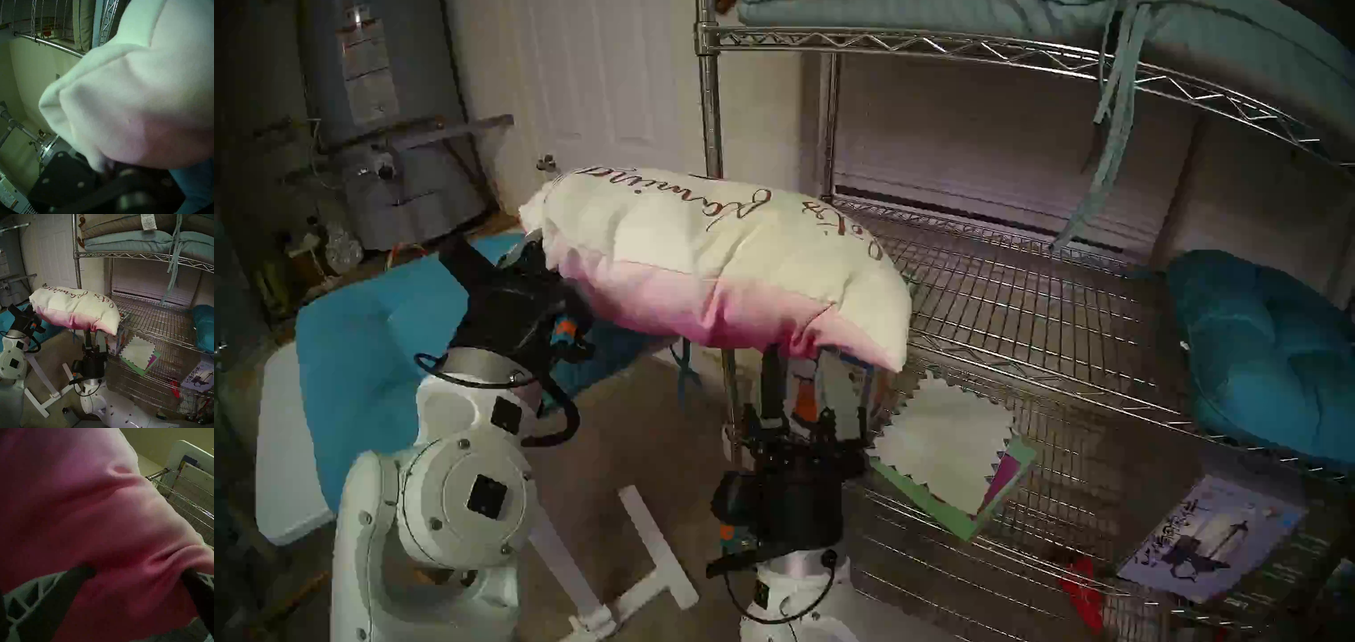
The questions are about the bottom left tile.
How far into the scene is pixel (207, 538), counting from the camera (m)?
0.76m.

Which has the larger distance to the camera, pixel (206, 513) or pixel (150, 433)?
Pixel (150, 433).

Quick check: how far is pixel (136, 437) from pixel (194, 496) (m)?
1.82m.

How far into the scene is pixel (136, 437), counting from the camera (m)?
2.13m.

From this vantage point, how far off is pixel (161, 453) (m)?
1.97m.

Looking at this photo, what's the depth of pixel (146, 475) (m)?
1.84m.

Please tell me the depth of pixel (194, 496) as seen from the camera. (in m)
0.83m.

